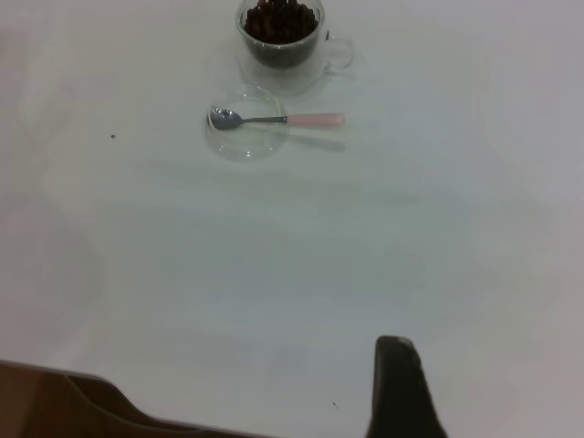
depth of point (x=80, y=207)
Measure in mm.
Its depth is about 533 mm.

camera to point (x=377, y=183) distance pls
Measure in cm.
Looks like 53.8 cm.

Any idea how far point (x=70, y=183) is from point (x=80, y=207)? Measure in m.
Around 0.030 m.

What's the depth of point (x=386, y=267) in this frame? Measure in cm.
Estimated at 49.7 cm.

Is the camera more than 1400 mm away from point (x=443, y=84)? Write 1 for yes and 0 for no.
0

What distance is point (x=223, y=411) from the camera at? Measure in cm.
Around 44.4 cm.

